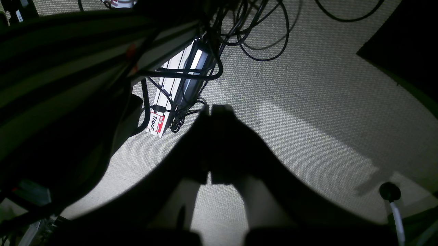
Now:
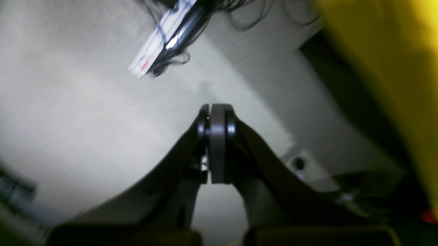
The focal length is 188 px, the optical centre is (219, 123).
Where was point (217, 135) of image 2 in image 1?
moved
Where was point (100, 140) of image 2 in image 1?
out of view
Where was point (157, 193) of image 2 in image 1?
on the gripper
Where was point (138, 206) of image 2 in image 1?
on the gripper
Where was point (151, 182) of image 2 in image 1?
on the gripper
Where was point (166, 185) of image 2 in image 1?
on the gripper
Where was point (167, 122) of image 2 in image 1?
out of view
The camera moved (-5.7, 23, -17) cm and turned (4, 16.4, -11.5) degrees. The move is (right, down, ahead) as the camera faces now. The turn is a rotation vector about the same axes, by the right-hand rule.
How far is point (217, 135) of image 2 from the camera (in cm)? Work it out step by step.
Match in image 1: it moved, so can't triangulate
Depth ≈ 9.3 cm
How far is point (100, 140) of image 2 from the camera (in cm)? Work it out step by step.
Match in image 1: out of view, so can't triangulate
Depth ≈ 27.8 cm
